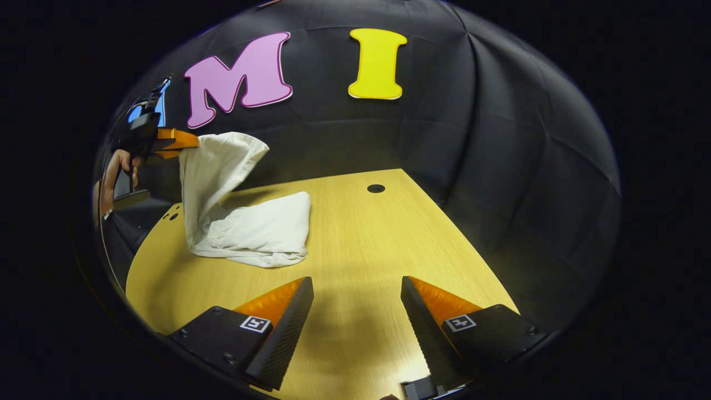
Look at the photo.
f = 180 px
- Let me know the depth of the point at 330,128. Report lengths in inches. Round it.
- 20 in from the camera.
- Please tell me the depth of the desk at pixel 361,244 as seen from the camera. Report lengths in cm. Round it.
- The depth is 36 cm.
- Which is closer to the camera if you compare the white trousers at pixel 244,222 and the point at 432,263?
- That would be the point at 432,263.
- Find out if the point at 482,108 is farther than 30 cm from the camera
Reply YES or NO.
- YES
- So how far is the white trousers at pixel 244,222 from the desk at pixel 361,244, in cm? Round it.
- Approximately 29 cm.
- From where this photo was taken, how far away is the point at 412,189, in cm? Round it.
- 55 cm from the camera.
